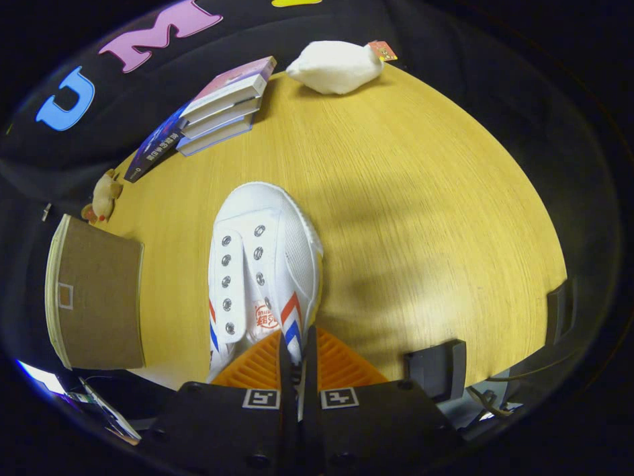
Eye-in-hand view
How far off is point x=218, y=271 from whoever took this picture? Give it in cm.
About 13.7 centimetres

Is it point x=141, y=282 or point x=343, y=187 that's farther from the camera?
Point x=141, y=282

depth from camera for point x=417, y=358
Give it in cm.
About 14.6 centimetres

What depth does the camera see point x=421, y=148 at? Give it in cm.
About 23.6 centimetres

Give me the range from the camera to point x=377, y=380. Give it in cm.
About 7.5 centimetres

